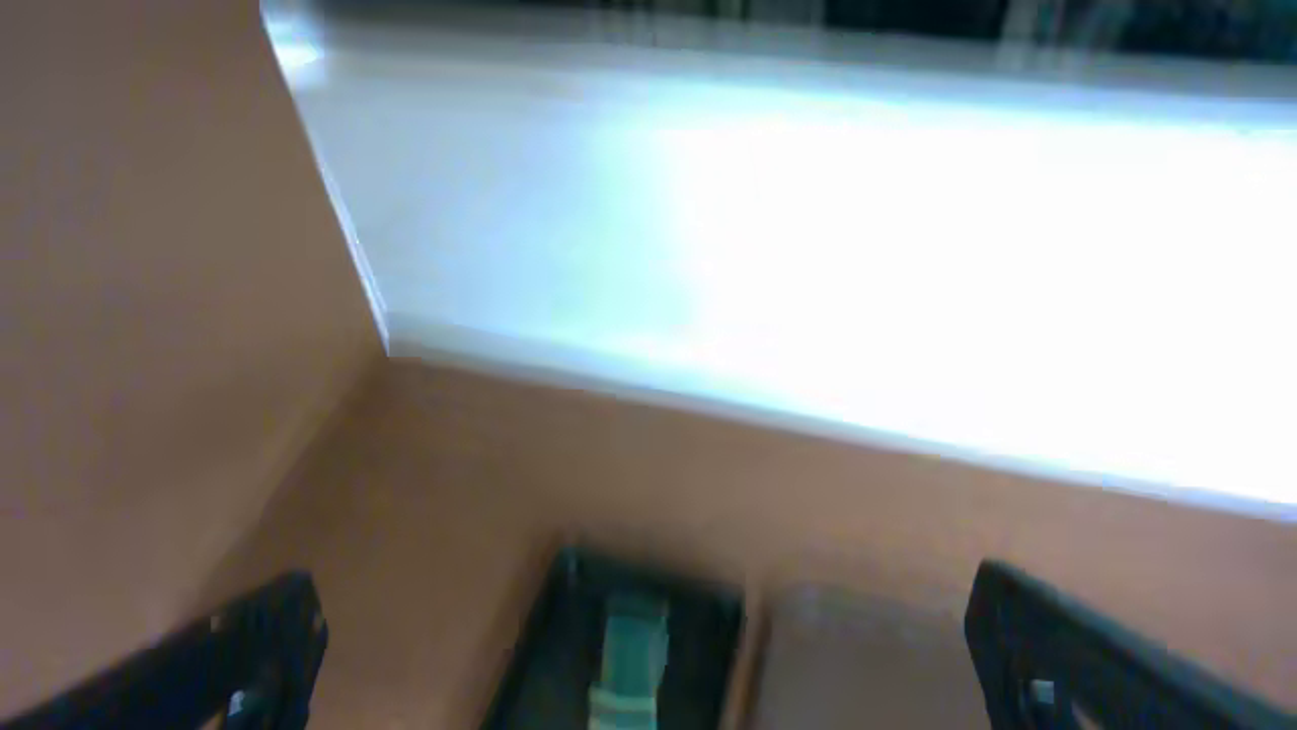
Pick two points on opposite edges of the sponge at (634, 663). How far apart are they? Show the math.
True span ≈ 5.6 cm
Opposite edges: (601, 659), (663, 668)
Apparent span = sqrt((663 - 601)^2 + (668 - 659)^2) = 63 px
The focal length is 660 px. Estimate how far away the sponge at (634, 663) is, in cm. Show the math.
Distance from the camera = focal length * true span / apparent span = 660 * 5.6 / 63 = 58.7 cm
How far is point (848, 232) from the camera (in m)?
0.596
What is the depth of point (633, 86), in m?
0.549
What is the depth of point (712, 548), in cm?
65.9
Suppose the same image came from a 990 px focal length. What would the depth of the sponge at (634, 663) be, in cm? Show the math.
Distance from the camera = focal length * true span / apparent span = 990 * 5.6 / 63 = 88.0 cm
